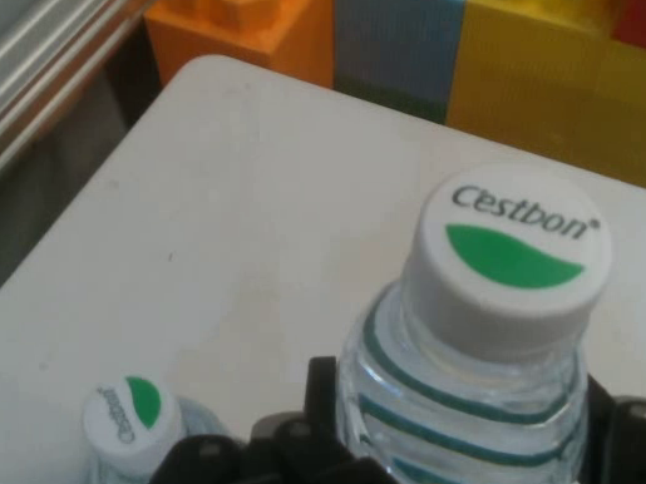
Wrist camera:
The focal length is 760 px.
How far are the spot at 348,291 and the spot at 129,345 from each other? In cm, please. About 14.7 cm, straight-line.
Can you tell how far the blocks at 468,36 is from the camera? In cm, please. Maybe 86.3 cm.
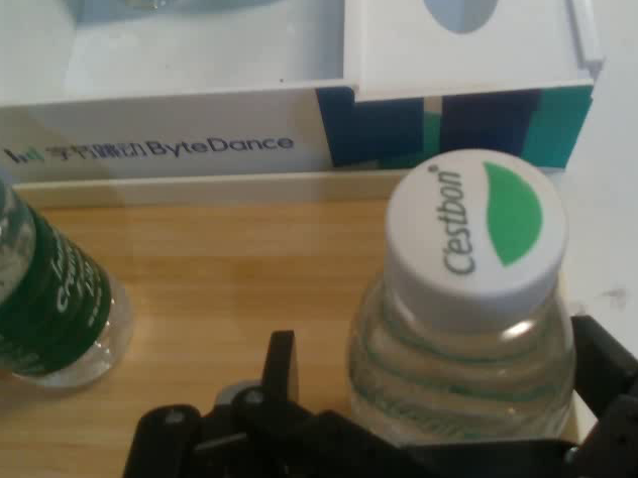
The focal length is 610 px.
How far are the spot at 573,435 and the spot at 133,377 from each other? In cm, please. About 20.3 cm, straight-line.
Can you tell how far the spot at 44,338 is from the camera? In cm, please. Maybe 24.6 cm.
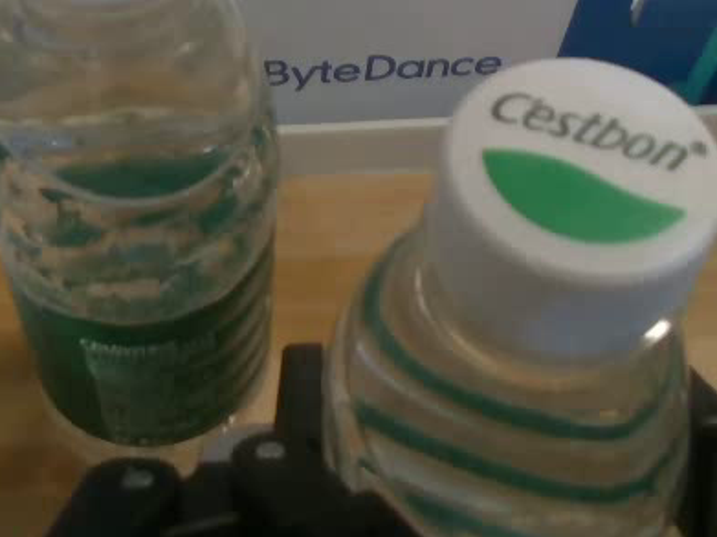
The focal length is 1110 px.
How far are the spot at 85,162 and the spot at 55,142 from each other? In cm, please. About 0.6 cm, straight-line.
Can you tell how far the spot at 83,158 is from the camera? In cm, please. Maybe 18.1 cm.
